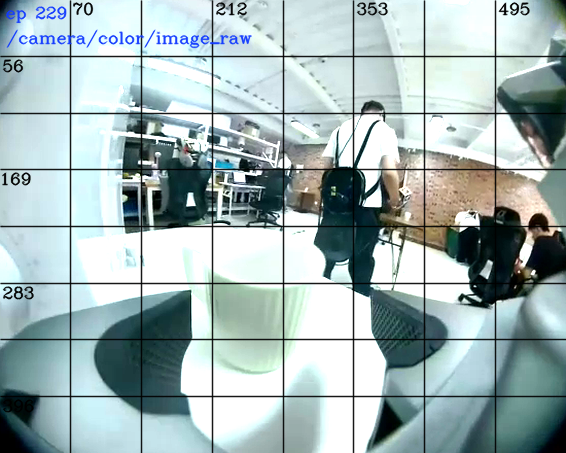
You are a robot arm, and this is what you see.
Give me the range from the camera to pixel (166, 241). 0.28m.
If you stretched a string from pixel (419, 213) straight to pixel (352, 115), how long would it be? 3.00m.
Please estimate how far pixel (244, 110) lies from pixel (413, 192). 4.78m.
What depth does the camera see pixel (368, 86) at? 1.90m.
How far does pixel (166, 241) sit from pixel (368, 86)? 3.41m.
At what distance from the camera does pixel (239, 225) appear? 2.91m.
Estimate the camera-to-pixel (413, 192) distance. 3.21m.
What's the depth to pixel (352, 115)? 3.08m.
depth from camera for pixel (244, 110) 3.30m.
